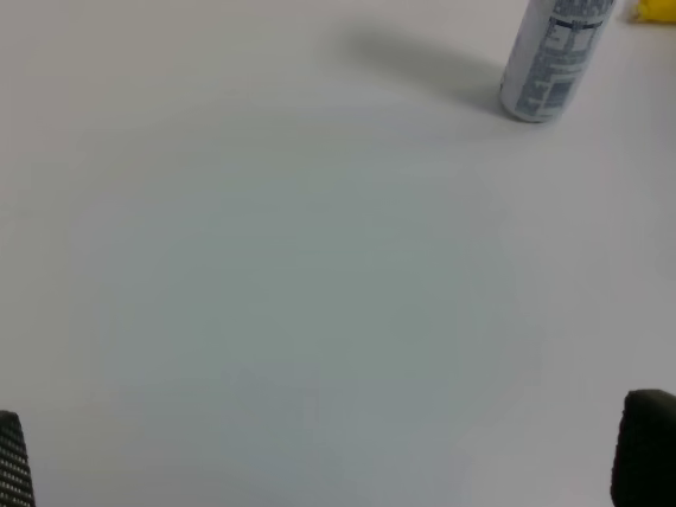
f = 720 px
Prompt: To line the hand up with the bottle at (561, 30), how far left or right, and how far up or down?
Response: The move is 158 mm to the right and 39 mm up.

